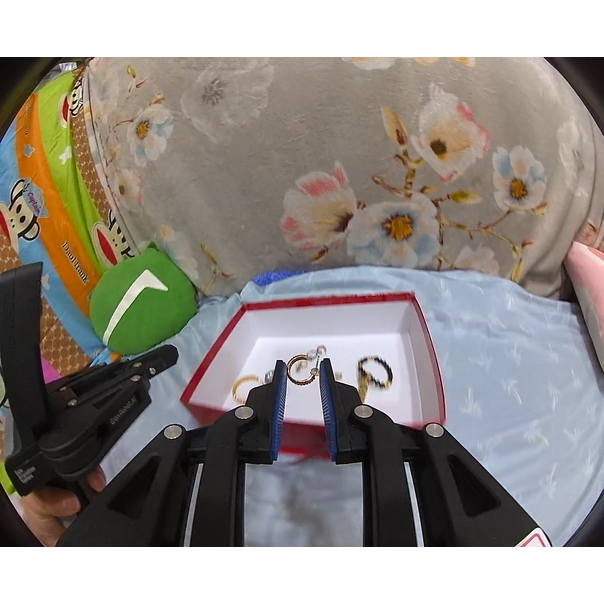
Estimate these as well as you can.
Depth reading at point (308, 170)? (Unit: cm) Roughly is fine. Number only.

40

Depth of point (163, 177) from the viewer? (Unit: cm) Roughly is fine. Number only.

43

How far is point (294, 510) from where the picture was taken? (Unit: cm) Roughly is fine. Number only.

20

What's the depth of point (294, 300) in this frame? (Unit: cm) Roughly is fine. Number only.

43

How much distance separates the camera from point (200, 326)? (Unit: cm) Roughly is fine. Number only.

57

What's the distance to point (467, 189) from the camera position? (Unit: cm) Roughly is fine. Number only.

34

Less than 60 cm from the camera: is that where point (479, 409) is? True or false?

true

